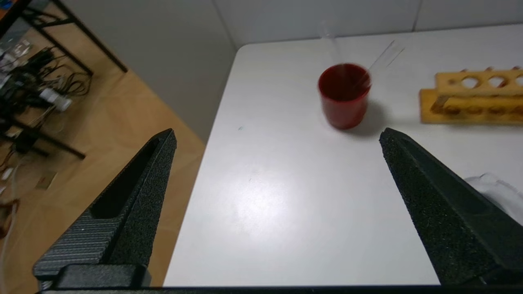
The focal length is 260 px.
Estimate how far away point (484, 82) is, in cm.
35.5
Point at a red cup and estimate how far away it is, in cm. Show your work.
Location: (344, 82)
Endpoints: (344, 63), (344, 129)
Size in pixels = 129 - 63 = 66 px
Real size: about 11.0 cm
Depth = focal length * real size / size in pixels = 260 * 11.0 / 66 = 43.3 cm
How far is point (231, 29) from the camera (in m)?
0.635
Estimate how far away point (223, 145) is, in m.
0.541
